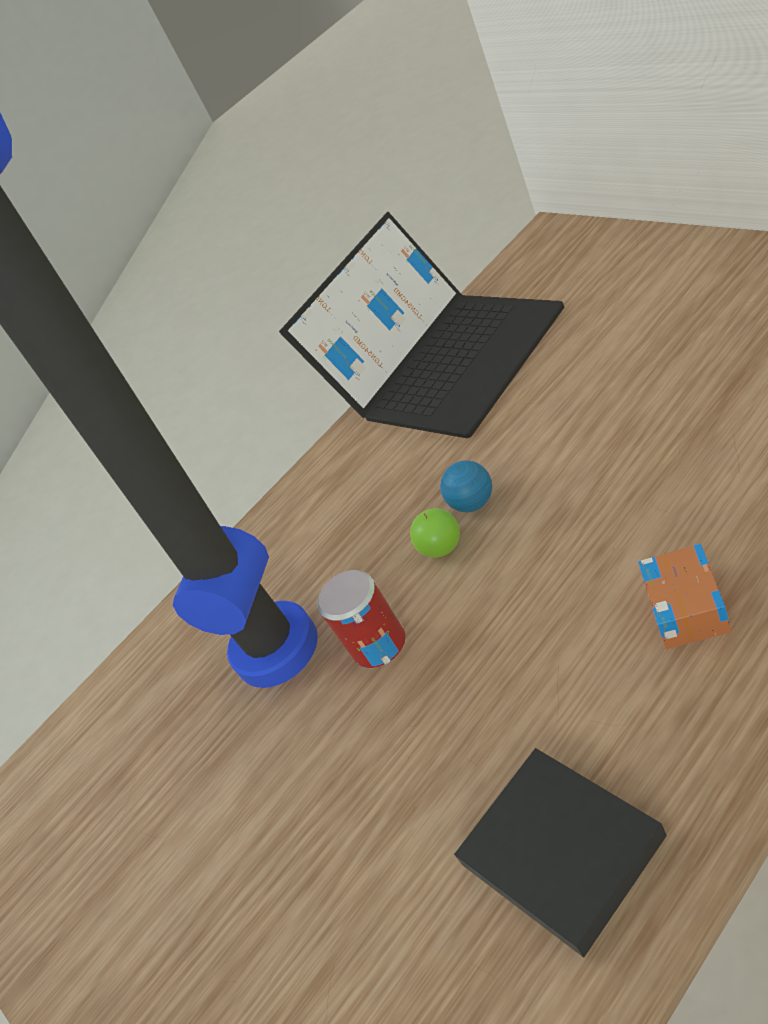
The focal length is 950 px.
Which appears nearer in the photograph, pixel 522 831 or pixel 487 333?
pixel 522 831

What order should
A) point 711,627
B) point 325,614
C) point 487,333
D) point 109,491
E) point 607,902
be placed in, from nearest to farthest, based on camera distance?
point 607,902, point 711,627, point 325,614, point 487,333, point 109,491

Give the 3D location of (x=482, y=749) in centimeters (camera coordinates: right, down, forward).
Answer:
(10.7, 25.9, 103.7)

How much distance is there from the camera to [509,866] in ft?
2.98

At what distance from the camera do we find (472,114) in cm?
423.6

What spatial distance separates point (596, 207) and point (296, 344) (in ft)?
1.97

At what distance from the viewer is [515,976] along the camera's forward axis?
2.838 ft

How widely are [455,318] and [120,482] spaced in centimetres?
78.2

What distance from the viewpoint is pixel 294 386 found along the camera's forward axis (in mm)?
3295

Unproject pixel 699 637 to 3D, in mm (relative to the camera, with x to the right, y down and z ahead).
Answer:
(338, 135, 1019)

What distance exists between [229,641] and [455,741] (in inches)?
13.99

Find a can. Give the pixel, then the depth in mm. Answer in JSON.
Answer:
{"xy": [361, 618], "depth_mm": 1106}

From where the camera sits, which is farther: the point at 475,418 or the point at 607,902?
the point at 475,418

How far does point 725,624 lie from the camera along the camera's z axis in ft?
3.30

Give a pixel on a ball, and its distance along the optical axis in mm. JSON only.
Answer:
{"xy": [466, 486], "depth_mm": 1244}

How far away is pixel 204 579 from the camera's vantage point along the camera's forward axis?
1.10 metres

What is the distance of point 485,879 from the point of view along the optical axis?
3.001ft

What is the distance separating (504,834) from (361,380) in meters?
0.81

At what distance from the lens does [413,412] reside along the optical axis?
4.826 feet
